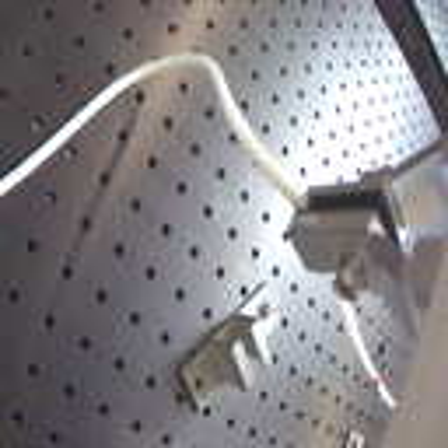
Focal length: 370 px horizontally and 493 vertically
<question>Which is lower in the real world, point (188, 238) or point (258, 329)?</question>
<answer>It's point (188, 238).</answer>
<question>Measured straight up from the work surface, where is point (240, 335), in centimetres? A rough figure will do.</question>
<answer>It's 2 cm up.</answer>
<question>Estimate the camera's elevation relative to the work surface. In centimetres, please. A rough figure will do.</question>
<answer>It's 22 cm up.</answer>
